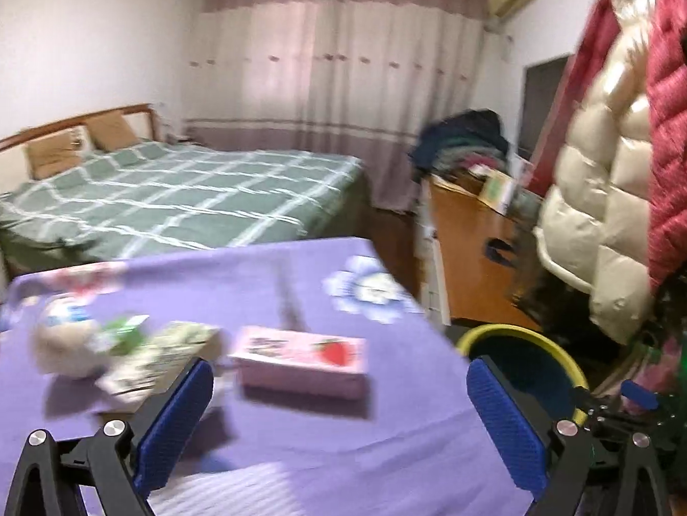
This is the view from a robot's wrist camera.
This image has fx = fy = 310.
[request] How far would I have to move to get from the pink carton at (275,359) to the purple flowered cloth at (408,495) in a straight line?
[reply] I get 6.6in.
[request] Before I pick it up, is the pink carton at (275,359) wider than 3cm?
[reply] Yes.
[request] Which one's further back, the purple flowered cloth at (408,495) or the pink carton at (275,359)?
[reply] The more distant is the pink carton.
